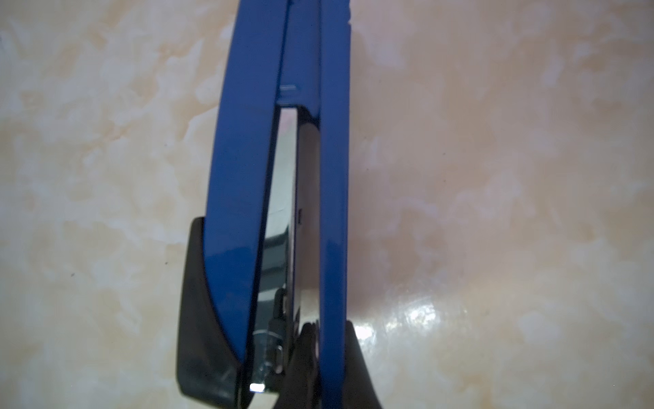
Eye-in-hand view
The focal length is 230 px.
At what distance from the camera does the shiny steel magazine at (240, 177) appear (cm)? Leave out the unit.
7.6

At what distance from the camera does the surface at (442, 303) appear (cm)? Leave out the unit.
11.3

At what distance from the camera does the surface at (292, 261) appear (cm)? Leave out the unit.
7.9

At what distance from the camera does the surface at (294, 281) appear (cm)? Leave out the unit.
8.0

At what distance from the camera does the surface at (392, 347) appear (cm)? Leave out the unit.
11.7

